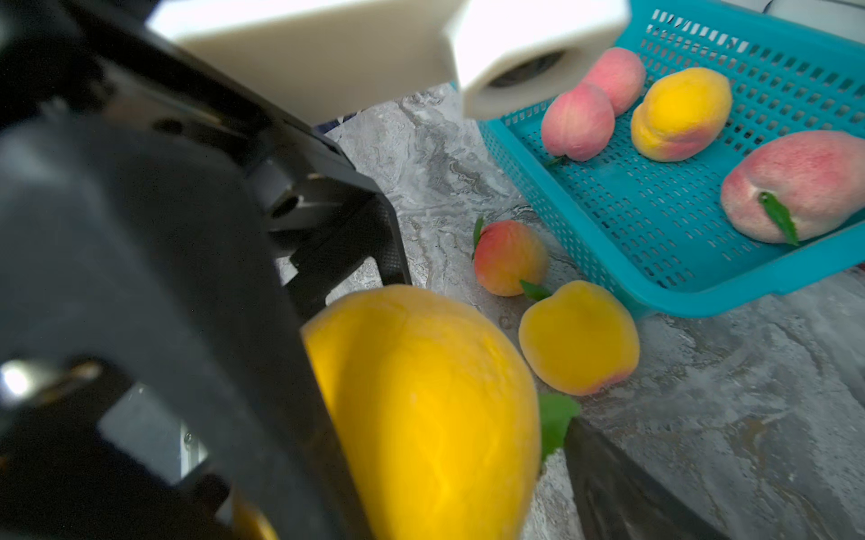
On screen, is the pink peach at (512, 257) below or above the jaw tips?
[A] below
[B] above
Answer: [B] above
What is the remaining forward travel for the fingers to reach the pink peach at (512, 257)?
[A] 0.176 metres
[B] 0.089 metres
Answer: [A] 0.176 metres
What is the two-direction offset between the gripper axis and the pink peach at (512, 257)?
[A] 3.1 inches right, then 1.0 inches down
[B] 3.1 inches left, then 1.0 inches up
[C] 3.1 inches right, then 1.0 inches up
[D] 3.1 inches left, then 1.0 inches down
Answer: [A] 3.1 inches right, then 1.0 inches down
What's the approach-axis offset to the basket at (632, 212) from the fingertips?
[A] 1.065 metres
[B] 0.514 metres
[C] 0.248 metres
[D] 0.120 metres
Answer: [C] 0.248 metres
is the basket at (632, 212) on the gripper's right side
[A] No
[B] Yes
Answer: [B] Yes
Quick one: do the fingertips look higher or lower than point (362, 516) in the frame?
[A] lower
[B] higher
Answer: [B] higher
